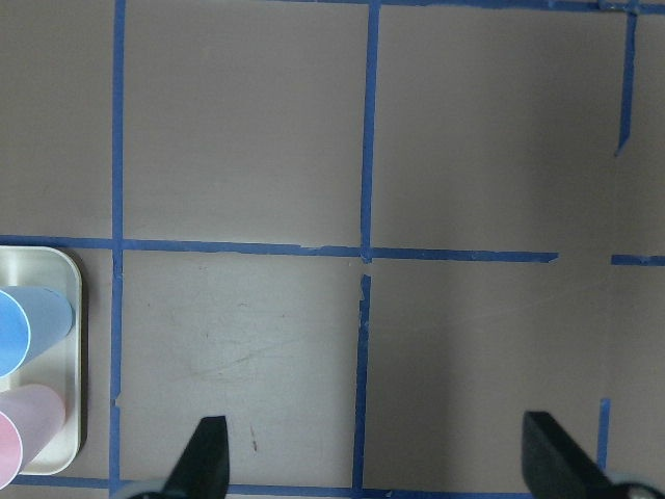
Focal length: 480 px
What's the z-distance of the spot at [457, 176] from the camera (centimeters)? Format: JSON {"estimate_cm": 46.3}
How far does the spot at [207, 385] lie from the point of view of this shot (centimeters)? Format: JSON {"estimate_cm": 47.4}
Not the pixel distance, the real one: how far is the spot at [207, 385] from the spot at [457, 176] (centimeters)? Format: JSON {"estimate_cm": 31.8}
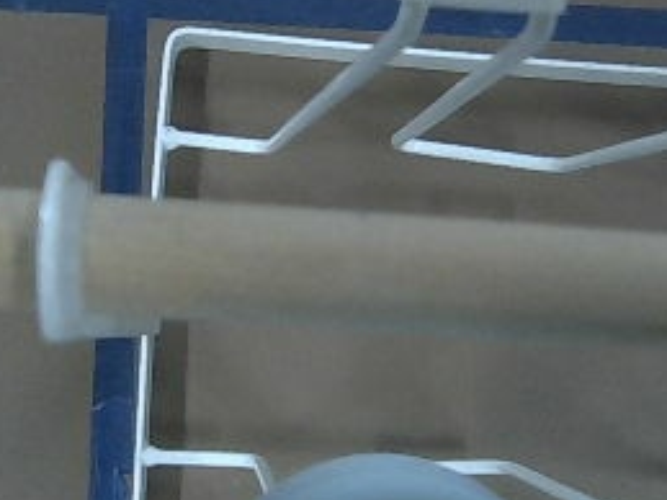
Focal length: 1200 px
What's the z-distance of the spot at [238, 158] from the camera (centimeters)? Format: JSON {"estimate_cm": 30.2}
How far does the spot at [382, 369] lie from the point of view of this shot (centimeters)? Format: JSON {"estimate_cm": 30.1}
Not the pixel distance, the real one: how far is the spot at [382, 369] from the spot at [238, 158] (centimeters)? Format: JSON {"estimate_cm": 6.4}
